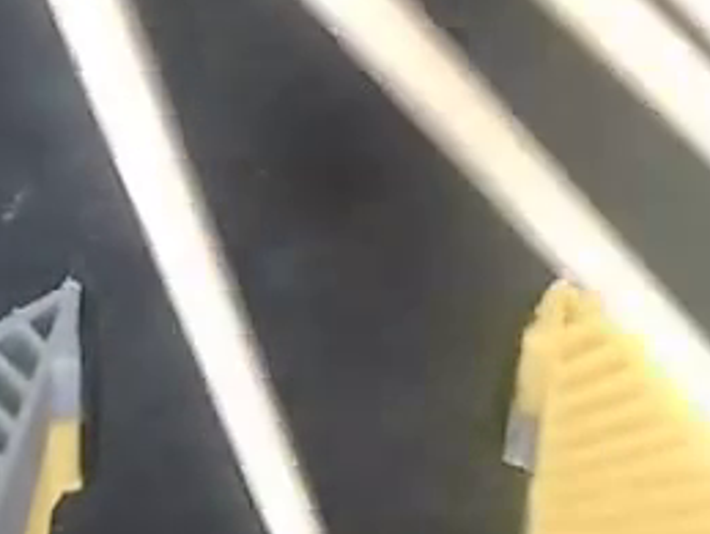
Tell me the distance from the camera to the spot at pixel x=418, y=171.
The camera is 14.3 centimeters from the spot at pixel x=418, y=171.

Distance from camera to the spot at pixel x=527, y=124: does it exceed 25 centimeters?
Nope.

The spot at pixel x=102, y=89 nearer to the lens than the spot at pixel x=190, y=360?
Yep.

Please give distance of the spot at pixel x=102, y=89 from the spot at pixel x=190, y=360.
About 4.5 centimeters, straight-line.

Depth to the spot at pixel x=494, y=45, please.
Looks like 13.0 centimeters.

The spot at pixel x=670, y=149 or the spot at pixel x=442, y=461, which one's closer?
The spot at pixel x=670, y=149, I think.

